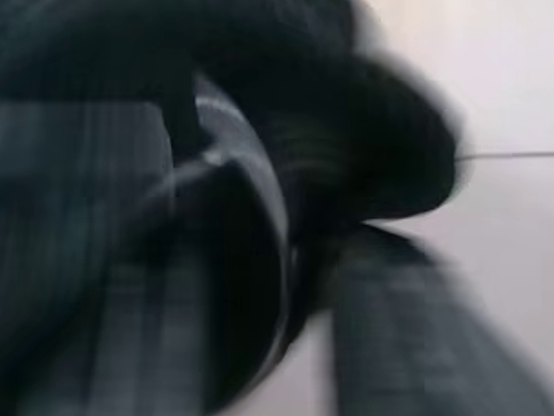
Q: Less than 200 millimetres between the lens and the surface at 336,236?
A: Yes
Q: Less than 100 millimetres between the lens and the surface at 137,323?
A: Yes
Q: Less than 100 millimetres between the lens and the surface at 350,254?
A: Yes
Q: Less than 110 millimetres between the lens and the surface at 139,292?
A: Yes
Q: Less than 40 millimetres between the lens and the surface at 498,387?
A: No
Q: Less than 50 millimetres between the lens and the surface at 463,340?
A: No
